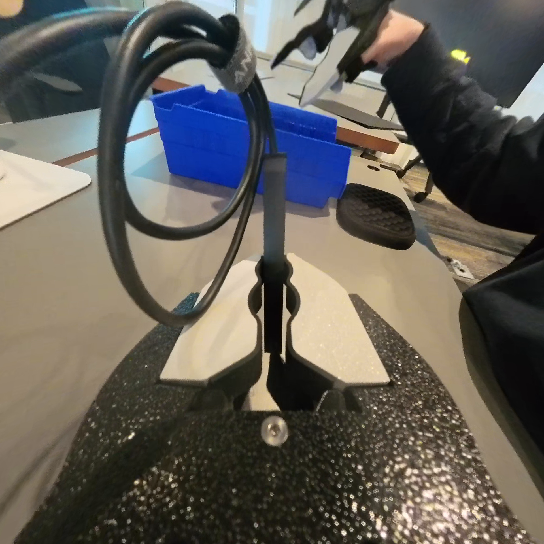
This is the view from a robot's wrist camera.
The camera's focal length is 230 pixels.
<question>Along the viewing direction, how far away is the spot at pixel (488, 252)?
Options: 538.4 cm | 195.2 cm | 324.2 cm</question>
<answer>195.2 cm</answer>
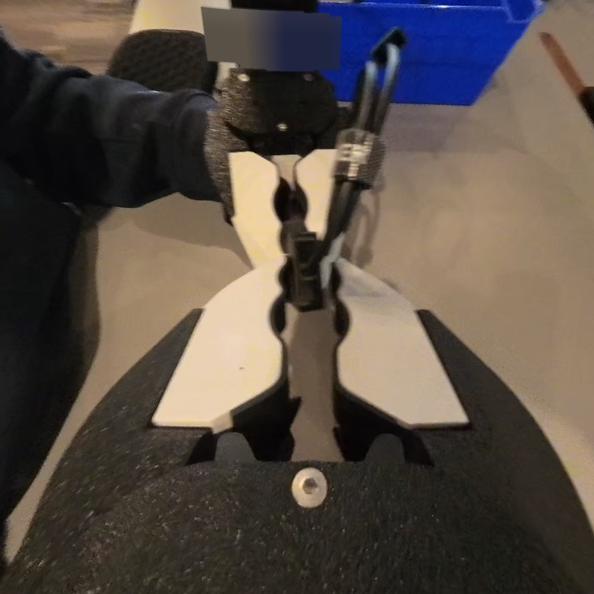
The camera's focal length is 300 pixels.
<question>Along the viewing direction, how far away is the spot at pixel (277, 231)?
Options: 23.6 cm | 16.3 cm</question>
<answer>16.3 cm</answer>
